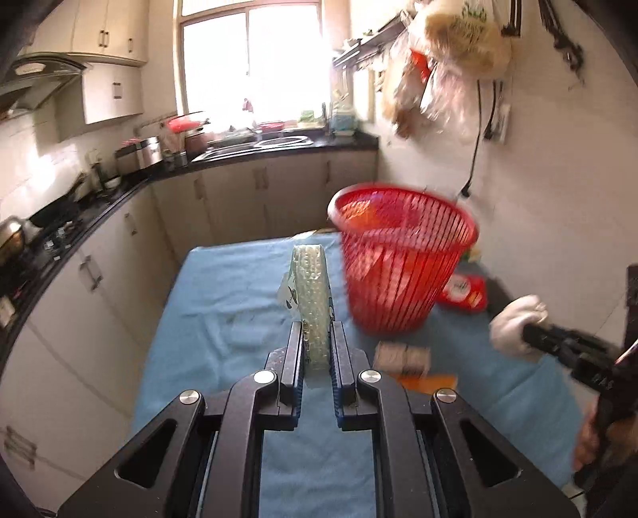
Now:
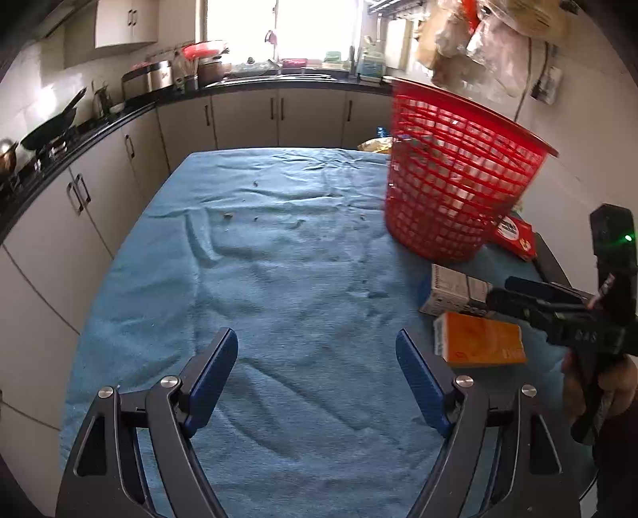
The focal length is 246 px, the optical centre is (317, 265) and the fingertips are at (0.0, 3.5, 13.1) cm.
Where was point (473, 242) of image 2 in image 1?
[414, 318]
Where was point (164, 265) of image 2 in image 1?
[190, 357]
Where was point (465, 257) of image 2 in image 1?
[412, 327]
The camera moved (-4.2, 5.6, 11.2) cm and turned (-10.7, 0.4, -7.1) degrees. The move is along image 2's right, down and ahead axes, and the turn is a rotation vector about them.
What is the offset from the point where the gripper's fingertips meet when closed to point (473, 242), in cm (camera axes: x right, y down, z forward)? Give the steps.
In image 1: (414, 318)
Lens distortion: too large to triangulate
Depth ≈ 23.6 cm
Right of the camera ≈ 17.5 cm
Down from the camera ≈ -2.6 cm
Offset = (right, down, depth) − fingertips = (17.5, -2.6, 23.6) − (0.0, 3.5, 13.1) = (17.5, -6.1, 10.5) cm
Would the fingertips close on that exact spot? no
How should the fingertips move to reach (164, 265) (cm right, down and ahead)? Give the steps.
In image 1: (190, 357)
Lens distortion: too large to triangulate
Depth ≈ 23.2 cm
Right of the camera ≈ -16.8 cm
Down from the camera ≈ -0.1 cm
Offset = (right, down, depth) − fingertips = (-16.8, -0.1, 23.2) − (0.0, 3.5, 13.1) = (-16.8, -3.6, 10.1) cm
Would the fingertips close on that exact spot? no
